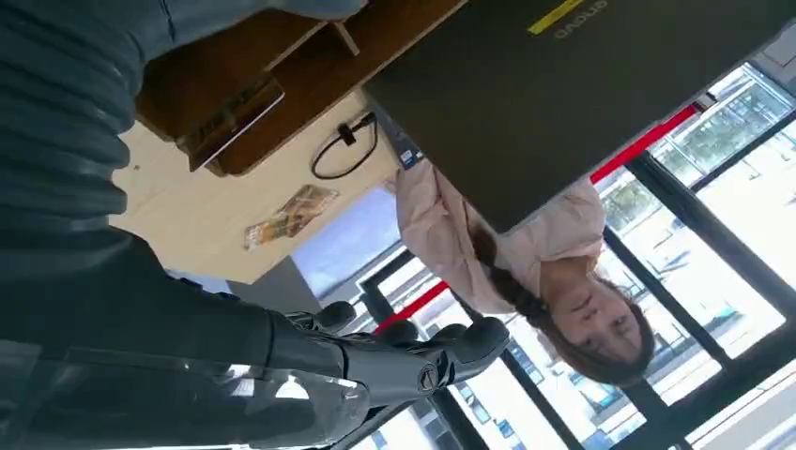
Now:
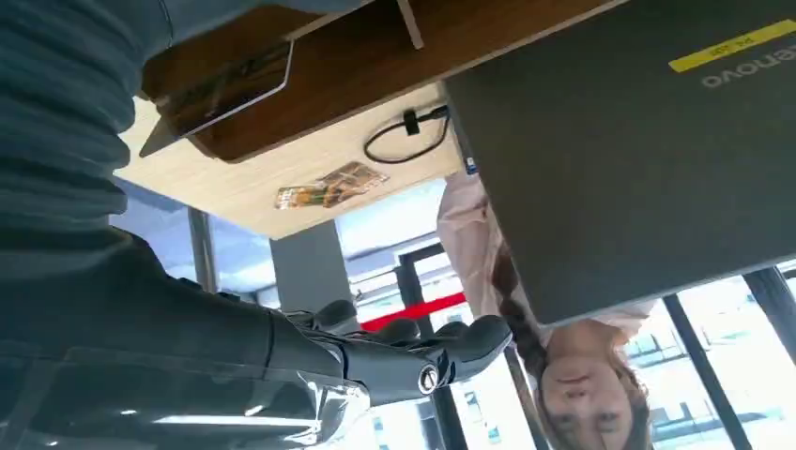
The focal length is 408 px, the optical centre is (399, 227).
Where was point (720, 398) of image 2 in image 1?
[684, 317]
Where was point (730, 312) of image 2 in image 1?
[666, 240]
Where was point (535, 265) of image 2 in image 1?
[484, 196]
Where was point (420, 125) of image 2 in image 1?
[355, 134]
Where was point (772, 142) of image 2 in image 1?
[610, 63]
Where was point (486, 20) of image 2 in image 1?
[395, 24]
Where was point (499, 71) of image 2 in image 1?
[408, 70]
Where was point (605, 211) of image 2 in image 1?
[519, 142]
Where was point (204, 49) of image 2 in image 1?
[203, 94]
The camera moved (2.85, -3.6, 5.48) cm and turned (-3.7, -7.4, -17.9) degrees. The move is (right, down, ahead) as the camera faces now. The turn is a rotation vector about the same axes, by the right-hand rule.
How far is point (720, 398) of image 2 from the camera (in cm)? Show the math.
Match in image 1: (684, 317)
Lens distortion: small
Without the rotation = (684, 317) rotated by (3.7, 7.4, 17.9) degrees = (720, 396)
Parallax in y = 396 - 398 = -2 px, too small to triangulate
Depth by eye: about 265.3 cm
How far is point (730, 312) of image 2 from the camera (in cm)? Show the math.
Match in image 1: (666, 240)
Lens distortion: small
Without the rotation = (666, 240) rotated by (3.7, 7.4, 17.9) degrees = (731, 312)
Parallax in x = 731 - 730 = 1 px, too small to triangulate
Depth by eye: about 277.9 cm
